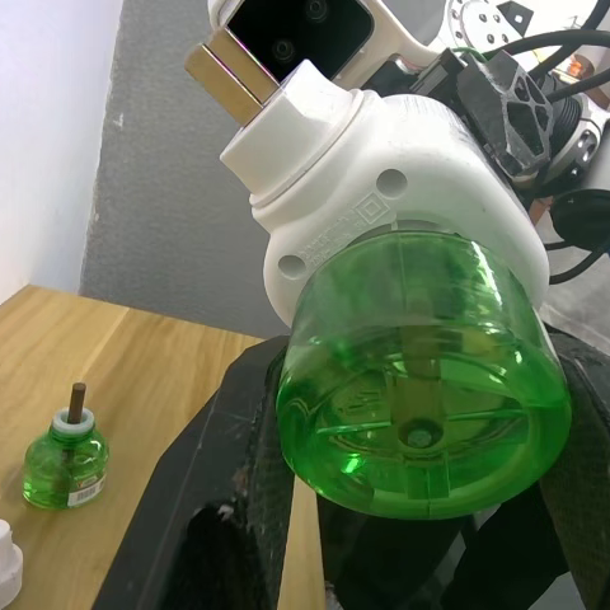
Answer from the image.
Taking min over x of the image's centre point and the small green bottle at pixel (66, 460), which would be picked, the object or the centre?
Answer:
The object.
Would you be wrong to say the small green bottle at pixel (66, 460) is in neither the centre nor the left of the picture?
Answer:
Yes.
